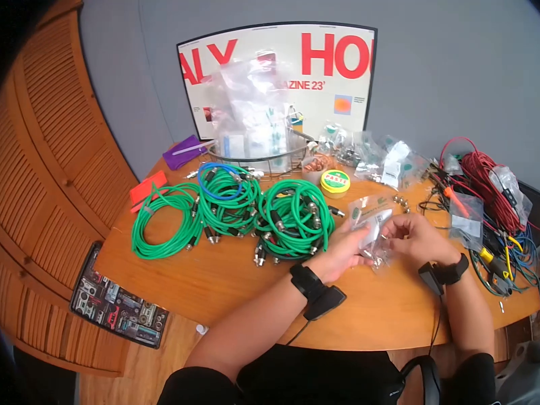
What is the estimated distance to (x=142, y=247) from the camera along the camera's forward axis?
438mm

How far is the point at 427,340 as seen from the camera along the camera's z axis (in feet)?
0.768

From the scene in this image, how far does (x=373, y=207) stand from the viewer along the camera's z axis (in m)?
0.379

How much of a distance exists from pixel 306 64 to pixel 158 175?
57.6 cm

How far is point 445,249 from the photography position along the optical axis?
24.0cm

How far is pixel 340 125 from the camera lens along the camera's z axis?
0.596m

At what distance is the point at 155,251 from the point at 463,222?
31.41 inches

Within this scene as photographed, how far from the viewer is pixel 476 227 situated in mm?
336

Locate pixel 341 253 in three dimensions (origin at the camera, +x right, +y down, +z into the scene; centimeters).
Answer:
(11.2, 8.0, 30.5)

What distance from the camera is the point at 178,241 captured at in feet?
1.429

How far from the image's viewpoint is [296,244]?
1.199ft

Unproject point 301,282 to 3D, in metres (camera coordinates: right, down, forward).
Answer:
(0.046, 0.121, 0.296)

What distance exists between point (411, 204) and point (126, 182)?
4.355 feet

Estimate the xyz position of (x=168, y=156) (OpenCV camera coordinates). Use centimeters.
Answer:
(-38.2, -17.4, 69.3)

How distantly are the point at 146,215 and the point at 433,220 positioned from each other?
30.36 inches

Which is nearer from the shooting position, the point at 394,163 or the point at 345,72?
the point at 345,72

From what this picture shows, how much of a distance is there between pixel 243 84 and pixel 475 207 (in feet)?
2.370

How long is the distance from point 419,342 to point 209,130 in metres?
0.862

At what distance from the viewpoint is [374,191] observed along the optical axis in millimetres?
511

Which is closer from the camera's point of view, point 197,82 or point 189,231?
point 189,231
